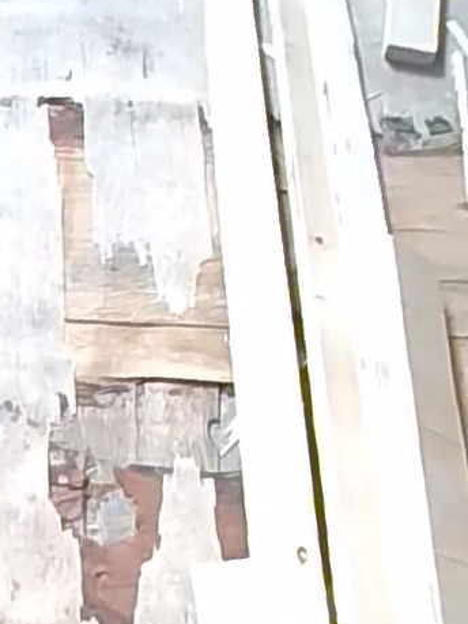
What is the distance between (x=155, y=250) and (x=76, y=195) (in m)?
0.067

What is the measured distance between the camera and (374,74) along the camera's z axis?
2.211ft

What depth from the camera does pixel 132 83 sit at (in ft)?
2.111

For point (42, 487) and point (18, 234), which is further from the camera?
point (18, 234)

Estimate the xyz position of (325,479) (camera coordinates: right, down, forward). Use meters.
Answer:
(0.052, 0.096, 0.508)

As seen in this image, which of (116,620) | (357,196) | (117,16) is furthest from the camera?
(117,16)

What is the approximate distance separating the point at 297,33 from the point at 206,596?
0.397m

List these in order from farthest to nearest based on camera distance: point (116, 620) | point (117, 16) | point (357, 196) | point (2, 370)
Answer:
point (117, 16)
point (357, 196)
point (2, 370)
point (116, 620)

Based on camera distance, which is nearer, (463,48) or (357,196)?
(357,196)

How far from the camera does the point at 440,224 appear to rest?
61.7 cm

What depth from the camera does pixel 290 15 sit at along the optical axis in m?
0.653

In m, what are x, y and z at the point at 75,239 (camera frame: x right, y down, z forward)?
(-0.103, -0.047, 0.570)

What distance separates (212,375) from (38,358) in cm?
10.7

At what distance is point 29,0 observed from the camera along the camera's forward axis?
66.2cm

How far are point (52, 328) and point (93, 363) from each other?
3.5 centimetres

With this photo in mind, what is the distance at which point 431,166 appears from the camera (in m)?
0.646

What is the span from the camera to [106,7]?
2.199 feet

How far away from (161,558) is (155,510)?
0.027 metres

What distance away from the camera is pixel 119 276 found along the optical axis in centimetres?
56.5

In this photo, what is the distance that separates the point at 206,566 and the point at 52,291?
0.644 feet

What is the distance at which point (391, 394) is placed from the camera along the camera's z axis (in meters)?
0.508

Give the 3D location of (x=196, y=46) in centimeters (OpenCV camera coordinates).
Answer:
(-2.8, -19.5, 65.9)

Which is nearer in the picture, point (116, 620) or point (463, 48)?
point (116, 620)
